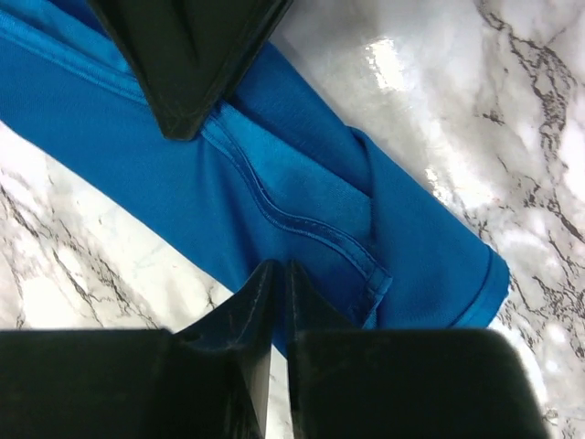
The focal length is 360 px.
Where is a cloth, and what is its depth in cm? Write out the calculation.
Pixel: (277, 182)
Endpoints: (179, 250), (303, 81)
Size in the image = sqrt((303 - 179)**2 + (250 - 81)**2) = 210 px
Physical size ~ 8.7 cm
Distance from the camera = focal length * physical size / size in the image = 360 * 8.7 / 210 = 14.9 cm
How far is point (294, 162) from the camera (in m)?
0.134
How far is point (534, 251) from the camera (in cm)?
13.9
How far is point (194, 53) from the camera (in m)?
0.110
